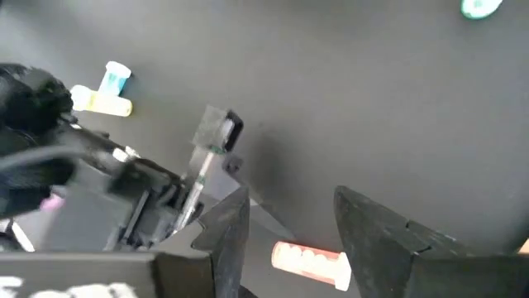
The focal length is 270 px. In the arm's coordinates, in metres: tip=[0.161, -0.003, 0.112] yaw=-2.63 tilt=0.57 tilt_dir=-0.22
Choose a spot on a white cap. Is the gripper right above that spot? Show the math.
White cap: pixel (116, 67)
Where the gripper would land: (344, 174)
Gap right in the image ~ -0.269 m
Gap up in the image ~ 0.122 m
Image right, in the arm's axes = (cos(yaw), sin(yaw)) = (cos(-2.63), sin(-2.63)) = (-0.872, -0.490)
Image up, in the arm's axes = (-sin(yaw), cos(yaw)) = (0.490, -0.872)
Move = gap right * image right + gap up * image up = -0.269 * (-0.872, -0.490) + 0.122 * (0.490, -0.872) = (0.294, 0.025) m
Target = tip + move = (0.161, -0.003) + (0.294, 0.025) = (0.455, 0.022) m
Length of the move = sqrt(0.294**2 + 0.025**2) = 0.295 m
Lined up (within 0.02 m)? 0.295 >= 0.02, so no
